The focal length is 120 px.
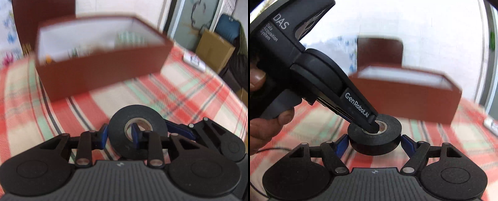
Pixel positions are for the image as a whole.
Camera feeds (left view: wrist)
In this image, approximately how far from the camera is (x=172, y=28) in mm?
660

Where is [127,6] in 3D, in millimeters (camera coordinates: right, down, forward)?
(18, -413, 431)

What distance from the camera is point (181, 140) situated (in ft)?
0.277

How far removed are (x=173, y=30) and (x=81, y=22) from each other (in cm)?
64.2

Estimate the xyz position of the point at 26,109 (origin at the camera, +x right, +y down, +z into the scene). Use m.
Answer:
(-0.199, 0.020, 0.195)

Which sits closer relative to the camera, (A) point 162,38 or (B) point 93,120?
(B) point 93,120

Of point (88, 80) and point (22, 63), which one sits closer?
point (88, 80)

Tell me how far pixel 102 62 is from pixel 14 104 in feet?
0.713

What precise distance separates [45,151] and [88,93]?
196mm

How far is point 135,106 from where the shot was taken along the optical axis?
6.62 inches

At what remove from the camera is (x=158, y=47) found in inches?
9.23

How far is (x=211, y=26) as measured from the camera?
0.952 metres

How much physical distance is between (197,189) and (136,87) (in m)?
0.254

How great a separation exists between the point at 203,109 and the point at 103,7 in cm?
49.4

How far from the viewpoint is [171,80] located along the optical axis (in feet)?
1.067

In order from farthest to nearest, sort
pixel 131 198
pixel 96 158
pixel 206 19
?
pixel 206 19, pixel 96 158, pixel 131 198

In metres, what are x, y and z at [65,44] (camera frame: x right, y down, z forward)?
(-0.168, -0.161, 0.301)

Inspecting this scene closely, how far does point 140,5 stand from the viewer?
0.456 m

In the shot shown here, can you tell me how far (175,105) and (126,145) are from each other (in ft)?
0.583

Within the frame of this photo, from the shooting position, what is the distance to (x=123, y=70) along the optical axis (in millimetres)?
246

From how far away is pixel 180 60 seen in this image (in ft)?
1.324

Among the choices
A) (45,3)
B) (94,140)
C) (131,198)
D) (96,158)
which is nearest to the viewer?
(131,198)

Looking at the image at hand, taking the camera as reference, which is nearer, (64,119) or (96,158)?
(96,158)
